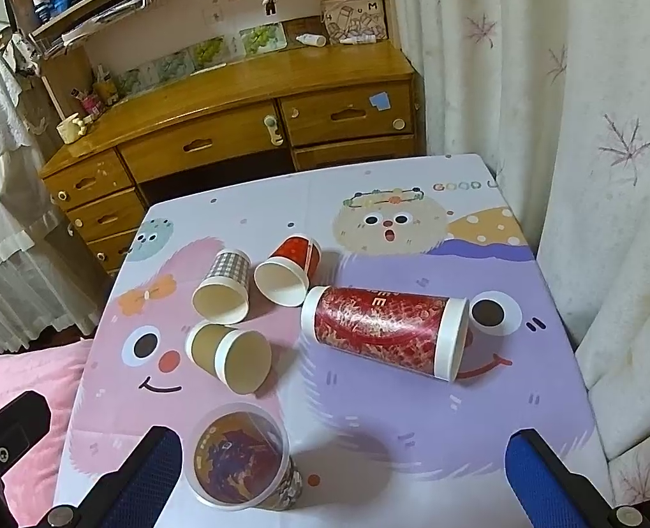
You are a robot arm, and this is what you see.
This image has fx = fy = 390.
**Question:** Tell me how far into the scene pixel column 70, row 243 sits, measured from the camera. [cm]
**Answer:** I'd estimate 142.7 cm.

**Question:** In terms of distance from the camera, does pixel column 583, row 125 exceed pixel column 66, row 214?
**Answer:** No

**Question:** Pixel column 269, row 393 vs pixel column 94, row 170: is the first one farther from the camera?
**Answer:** No

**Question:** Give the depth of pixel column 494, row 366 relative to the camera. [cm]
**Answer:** The camera is 42.2 cm from pixel column 494, row 366.

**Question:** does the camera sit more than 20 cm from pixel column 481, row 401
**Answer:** Yes

